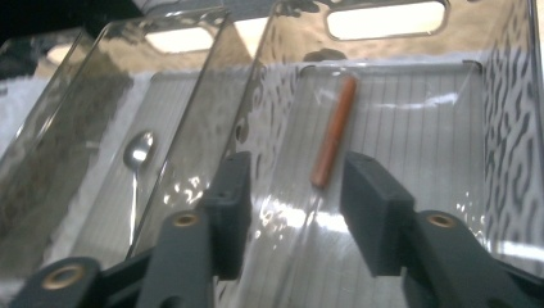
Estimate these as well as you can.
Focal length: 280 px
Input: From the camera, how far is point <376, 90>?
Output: 24.0 centimeters
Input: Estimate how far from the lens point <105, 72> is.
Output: 30.4 centimeters
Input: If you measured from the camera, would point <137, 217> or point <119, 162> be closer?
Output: Point <137, 217>
